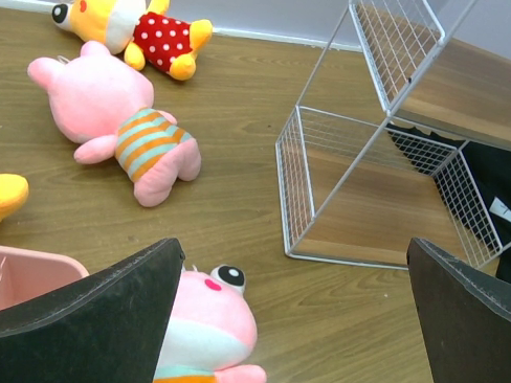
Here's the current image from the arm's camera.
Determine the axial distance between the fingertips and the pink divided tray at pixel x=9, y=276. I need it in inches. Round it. about 3 inches
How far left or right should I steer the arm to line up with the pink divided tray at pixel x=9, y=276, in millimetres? 232 millimetres to the left
